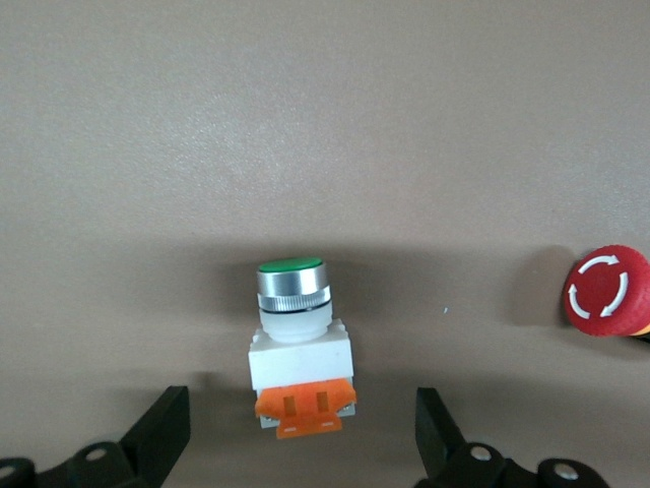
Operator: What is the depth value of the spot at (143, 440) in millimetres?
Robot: 115 millimeters
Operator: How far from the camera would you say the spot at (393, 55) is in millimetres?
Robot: 161 millimeters
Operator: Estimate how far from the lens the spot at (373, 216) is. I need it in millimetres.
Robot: 167 millimeters
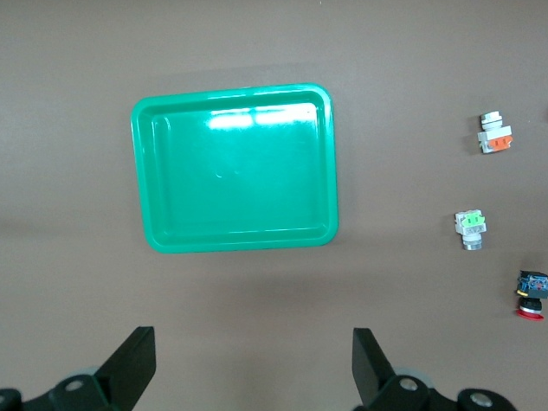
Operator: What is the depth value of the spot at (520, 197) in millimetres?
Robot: 554 millimeters
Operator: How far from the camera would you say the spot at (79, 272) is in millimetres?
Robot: 627 millimeters
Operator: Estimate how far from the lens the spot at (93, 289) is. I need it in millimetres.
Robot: 629 millimeters
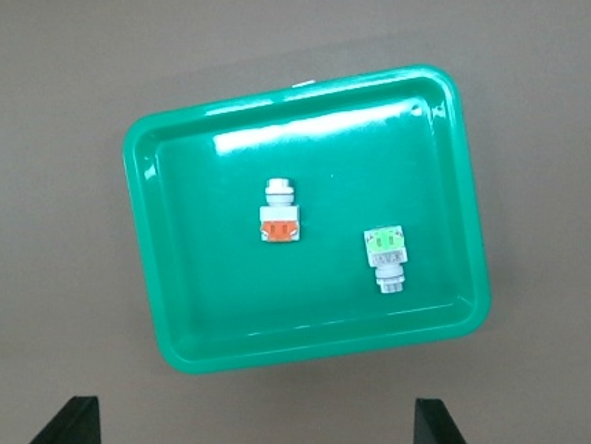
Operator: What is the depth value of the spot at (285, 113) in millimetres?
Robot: 527 millimeters
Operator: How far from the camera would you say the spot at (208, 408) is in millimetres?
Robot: 567 millimeters
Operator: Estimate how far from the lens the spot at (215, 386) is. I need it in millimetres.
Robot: 565 millimeters
